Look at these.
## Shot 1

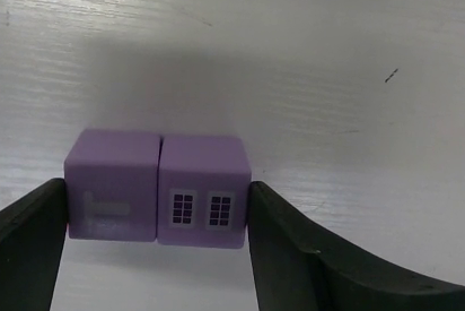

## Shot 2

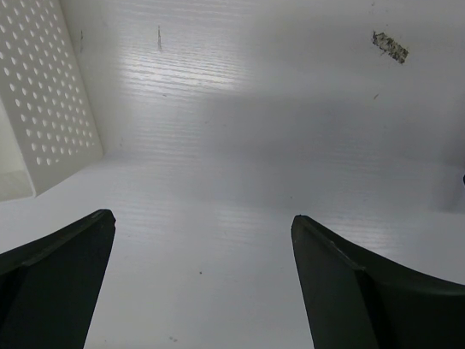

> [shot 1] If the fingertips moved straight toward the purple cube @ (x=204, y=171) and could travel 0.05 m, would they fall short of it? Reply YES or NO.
NO.
